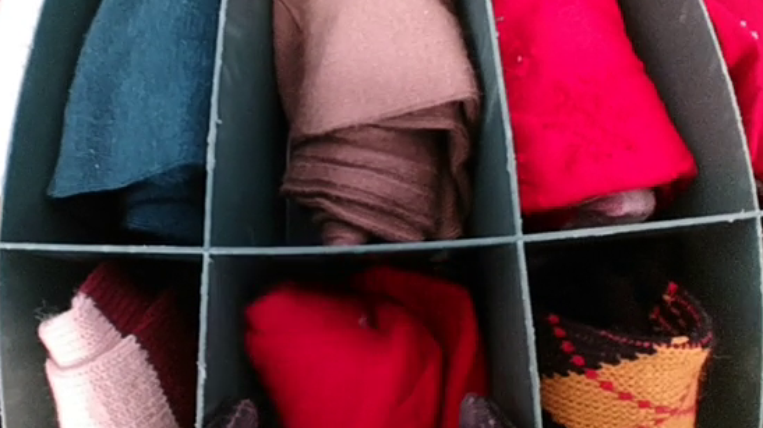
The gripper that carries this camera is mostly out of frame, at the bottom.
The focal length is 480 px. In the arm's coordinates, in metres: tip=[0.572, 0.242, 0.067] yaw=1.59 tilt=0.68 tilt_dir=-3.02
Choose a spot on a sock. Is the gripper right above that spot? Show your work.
Sock: at (123, 347)
Spot straight below the gripper: (358, 424)
Error right in the picture ≈ -0.049 m
Error up in the picture ≈ 0.016 m
Picture right, in the arm's axes = (cos(yaw), sin(yaw)) = (cos(1.59), sin(1.59)) = (-0.019, 1.000)
Picture up, in the arm's axes = (-sin(yaw), cos(yaw)) = (-1.000, -0.019)
Move = error right × picture right + error up × picture up = -0.049 × (-0.019, 1.000) + 0.016 × (-1.000, -0.019) = (-0.015, -0.049) m
New position = tip + move = (0.572, 0.242) + (-0.015, -0.049) = (0.557, 0.193) m
Distance to move = √((-0.015)² + (-0.049)²) = 0.051 m
Lined up (within 0.02 m)? 0.051 ≥ 0.02, so no
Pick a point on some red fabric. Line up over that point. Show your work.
Red fabric: at (367, 368)
Spot straight below the gripper: (358, 424)
Error right in the picture ≈ 0.002 m
Error up in the picture ≈ 0.014 m
Picture right, in the arm's axes = (cos(yaw), sin(yaw)) = (cos(1.59), sin(1.59)) = (-0.019, 1.000)
Picture up, in the arm's axes = (-sin(yaw), cos(yaw)) = (-1.000, -0.019)
Move = error right × picture right + error up × picture up = 0.002 × (-0.019, 1.000) + 0.014 × (-1.000, -0.019) = (-0.014, 0.002) m
New position = tip + move = (0.572, 0.242) + (-0.014, 0.002) = (0.558, 0.244) m
Distance to move = √((-0.014)² + 0.002²) = 0.014 m
Lined up before moving (within 0.02 m)? 0.014 < 0.02, so yes
